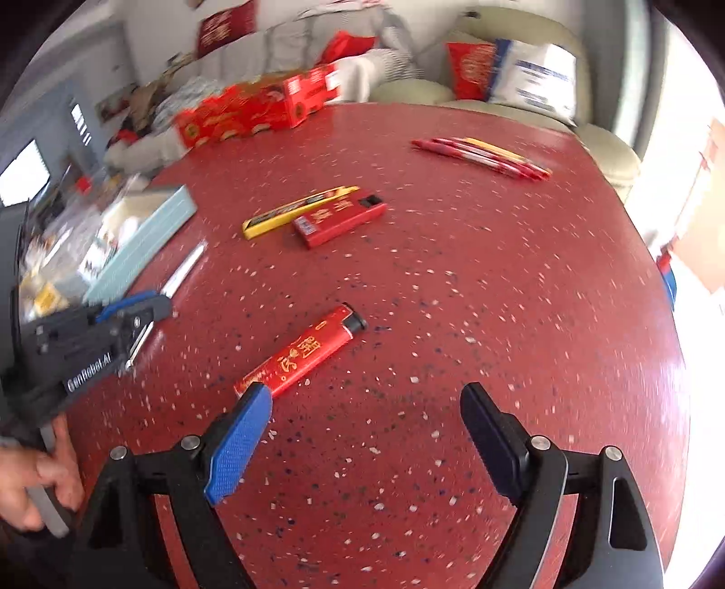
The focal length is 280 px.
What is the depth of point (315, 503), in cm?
10.2
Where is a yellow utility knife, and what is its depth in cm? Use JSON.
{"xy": [285, 213], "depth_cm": 21.1}
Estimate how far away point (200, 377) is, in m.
0.143
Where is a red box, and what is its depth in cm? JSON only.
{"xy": [275, 103], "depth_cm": 34.8}
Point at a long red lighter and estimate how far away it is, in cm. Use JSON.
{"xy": [335, 330], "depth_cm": 14.5}
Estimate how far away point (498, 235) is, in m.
0.188
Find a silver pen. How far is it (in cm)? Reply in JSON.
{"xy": [170, 289], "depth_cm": 17.7}
